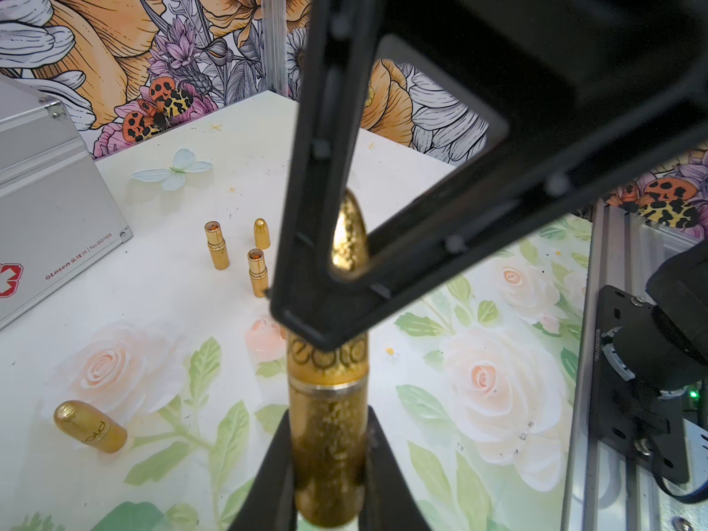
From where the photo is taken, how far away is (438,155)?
0.654 meters

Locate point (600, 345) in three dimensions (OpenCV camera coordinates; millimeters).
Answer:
(270, 82, 356)

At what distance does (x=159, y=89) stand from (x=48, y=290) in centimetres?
41.4

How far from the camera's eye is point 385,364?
1.031 feet

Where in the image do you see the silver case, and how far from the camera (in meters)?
[8,193], 0.238 meters

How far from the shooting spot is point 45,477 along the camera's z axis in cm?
21.7

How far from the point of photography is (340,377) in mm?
69

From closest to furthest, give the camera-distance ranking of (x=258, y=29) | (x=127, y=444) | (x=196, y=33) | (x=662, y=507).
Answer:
(x=127, y=444)
(x=662, y=507)
(x=196, y=33)
(x=258, y=29)

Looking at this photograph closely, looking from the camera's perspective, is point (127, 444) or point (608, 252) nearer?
point (127, 444)

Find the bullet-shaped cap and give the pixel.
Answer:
(348,229)

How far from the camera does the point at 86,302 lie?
1.005 feet

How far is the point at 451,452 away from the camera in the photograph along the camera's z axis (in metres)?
0.272

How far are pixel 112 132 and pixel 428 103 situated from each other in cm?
59.5

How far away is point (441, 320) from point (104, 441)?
32.9 centimetres

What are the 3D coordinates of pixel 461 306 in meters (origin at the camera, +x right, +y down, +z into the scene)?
(0.128, 0.046, 0.374)

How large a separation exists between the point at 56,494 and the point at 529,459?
1.258ft

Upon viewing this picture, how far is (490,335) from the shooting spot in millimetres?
354

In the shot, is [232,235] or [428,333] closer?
[428,333]

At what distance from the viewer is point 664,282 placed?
0.268m
